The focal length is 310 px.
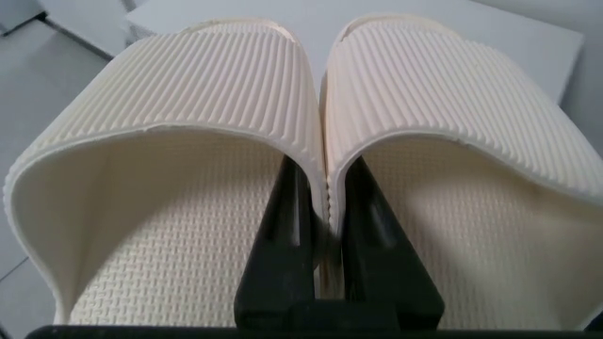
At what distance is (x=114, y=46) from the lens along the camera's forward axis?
35.00 inches

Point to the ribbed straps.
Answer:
[217, 104]

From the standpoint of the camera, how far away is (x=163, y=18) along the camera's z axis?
52.8 cm

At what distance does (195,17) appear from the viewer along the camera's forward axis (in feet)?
1.719
